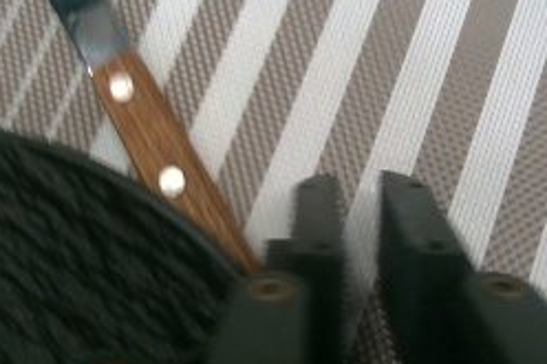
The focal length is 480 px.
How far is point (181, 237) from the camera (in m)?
0.10
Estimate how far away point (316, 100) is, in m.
0.12
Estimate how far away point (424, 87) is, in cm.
12.3
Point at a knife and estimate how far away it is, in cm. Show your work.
Location: (170, 170)
Edge pixels: (107, 111), (155, 84)
Size in the image = √((155 - 107)² + (111 - 84)²) = 55 px
Real size ≈ 1.3 cm
Depth = focal length × real size / size in the image = 480 × 1.3 / 55 = 11.3 cm
